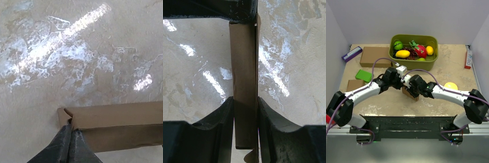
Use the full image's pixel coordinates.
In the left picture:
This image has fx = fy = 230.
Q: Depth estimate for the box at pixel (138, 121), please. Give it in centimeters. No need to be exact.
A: 16 centimetres
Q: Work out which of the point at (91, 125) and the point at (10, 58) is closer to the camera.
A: The point at (91, 125)
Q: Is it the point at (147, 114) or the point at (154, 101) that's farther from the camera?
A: The point at (154, 101)
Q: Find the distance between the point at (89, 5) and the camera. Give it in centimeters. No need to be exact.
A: 25 centimetres
